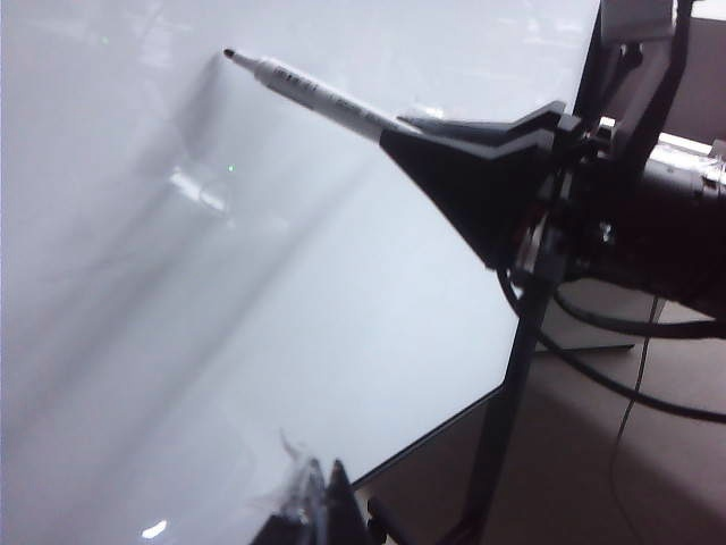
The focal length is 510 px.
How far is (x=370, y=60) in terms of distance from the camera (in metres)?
0.344

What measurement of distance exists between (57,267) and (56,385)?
76 mm

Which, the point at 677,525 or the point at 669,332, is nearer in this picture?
the point at 669,332

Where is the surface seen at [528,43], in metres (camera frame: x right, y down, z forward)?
(0.133, -0.196, 0.442)

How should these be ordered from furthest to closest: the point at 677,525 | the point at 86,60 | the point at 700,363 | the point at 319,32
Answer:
1. the point at 700,363
2. the point at 677,525
3. the point at 319,32
4. the point at 86,60

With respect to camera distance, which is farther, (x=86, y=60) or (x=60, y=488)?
(x=60, y=488)

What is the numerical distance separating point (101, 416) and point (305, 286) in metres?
0.159

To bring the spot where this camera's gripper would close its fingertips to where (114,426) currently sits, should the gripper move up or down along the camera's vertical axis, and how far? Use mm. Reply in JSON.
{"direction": "down", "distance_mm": 62}

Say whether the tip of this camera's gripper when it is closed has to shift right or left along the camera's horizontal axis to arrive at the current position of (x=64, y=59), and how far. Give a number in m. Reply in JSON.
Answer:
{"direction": "left", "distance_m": 0.131}

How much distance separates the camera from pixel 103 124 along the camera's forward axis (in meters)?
0.256

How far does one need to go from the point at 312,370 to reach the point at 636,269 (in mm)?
295

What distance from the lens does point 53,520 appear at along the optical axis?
0.344 metres

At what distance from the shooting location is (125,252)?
0.292 metres

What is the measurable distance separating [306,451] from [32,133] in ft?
1.171

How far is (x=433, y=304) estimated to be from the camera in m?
0.524

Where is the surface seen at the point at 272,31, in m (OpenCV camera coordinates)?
(-0.056, -0.137, 0.292)

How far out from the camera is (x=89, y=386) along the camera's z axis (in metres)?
0.315

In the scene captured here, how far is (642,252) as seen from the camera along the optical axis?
20.9cm

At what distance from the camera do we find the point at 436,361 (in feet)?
1.892

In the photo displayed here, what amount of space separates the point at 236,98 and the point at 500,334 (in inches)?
18.45

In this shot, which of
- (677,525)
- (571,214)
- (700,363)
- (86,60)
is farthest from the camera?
(700,363)

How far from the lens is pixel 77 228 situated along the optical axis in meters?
0.270

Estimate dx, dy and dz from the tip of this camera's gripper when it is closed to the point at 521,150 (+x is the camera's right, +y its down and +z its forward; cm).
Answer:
(7.1, -8.9, 12.1)

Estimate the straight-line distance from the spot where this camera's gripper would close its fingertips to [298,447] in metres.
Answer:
0.410

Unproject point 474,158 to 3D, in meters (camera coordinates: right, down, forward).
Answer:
(0.045, -0.051, 0.226)

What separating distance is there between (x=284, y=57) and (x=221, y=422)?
270mm

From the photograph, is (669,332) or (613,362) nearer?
(669,332)
